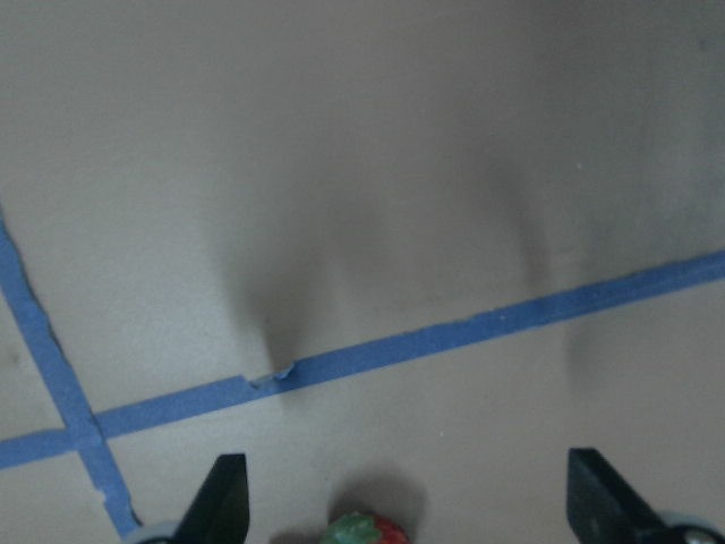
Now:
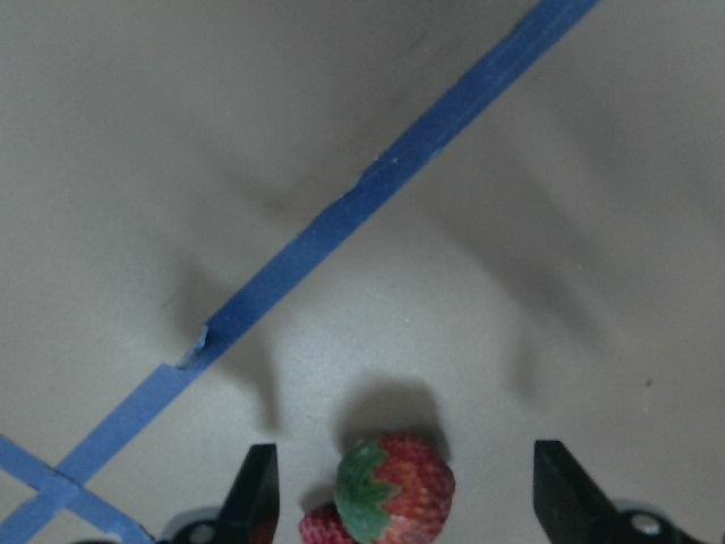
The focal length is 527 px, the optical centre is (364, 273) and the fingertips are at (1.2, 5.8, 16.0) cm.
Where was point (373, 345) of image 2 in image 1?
[405, 440]
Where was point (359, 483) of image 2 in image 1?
out of view
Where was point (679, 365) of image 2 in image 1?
out of view
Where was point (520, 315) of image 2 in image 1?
[522, 470]
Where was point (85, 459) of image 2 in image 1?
[124, 419]
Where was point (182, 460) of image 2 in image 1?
[201, 458]
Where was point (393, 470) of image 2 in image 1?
out of view
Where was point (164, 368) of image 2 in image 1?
[239, 380]
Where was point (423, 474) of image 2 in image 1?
out of view
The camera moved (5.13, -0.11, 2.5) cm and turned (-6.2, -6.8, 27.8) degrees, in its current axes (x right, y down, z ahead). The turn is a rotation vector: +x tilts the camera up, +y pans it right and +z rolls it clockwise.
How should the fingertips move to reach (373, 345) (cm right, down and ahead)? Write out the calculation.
In image 1: (405, 440)
Lens distortion: small
With the camera's turn undone = (405, 440) rotated by (6.2, 6.8, -27.8) degrees = (525, 332)
Parallax in x = 525 - 373 = 152 px
Pixels from centre = 525 - 364 = 161 px
Depth = (focal length * move right - pixels from centre * move ahead) / parallax = (527 * 5.13 - 161 * 2.5) / 152 = (2703.51 - 402.5) / 152 = 2301.01 / 152 = 15.1 cm
Right of the camera = (x - centre x) * depth / focal length = (373 - 364) * 15.1 / 527 = 0.3 cm
Down from the camera = (y - centre y) * depth / focal length = (345 - 273) * 15.1 / 527 = 2.1 cm
Offset = (right, down, depth) - fingertips = (0.3, 2.1, 15.1) - (1.2, 5.8, 16.0) = (-0.9, -3.7, -0.9) cm
Between the fingers? no
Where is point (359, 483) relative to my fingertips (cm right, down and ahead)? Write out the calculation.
In image 1: out of view, so can't triangulate
Depth by eye: about 14.3 cm
Right of the camera = (x - centre x) * depth / focal length = (359 - 364) * 14.3 / 527 = -0.1 cm
Down from the camera = (y - centre y) * depth / focal length = (483 - 273) * 14.3 / 527 = 5.7 cm
Offset = (right, down, depth) - fingertips = (-0.1, 5.7, 14.3) - (1.2, 5.8, 16.0) = (-1.3, -0.1, -1.7) cm
Between the fingers? yes
